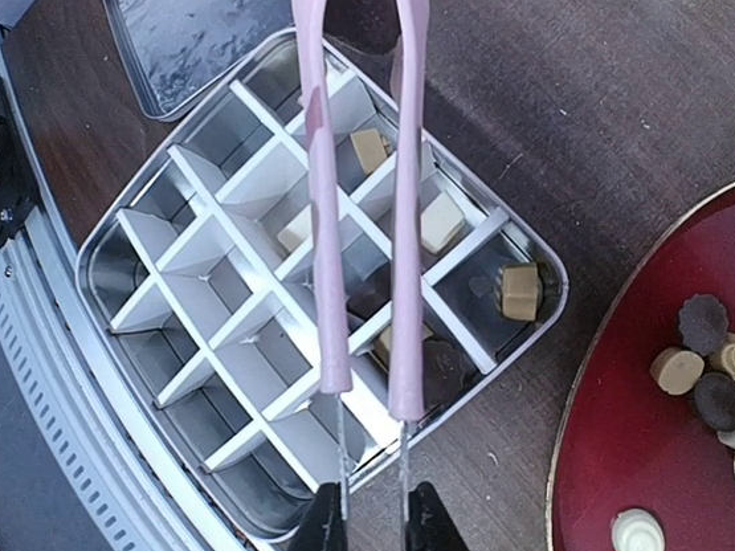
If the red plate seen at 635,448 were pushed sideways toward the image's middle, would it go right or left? left
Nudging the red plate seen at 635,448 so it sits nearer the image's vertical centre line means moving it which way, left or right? left
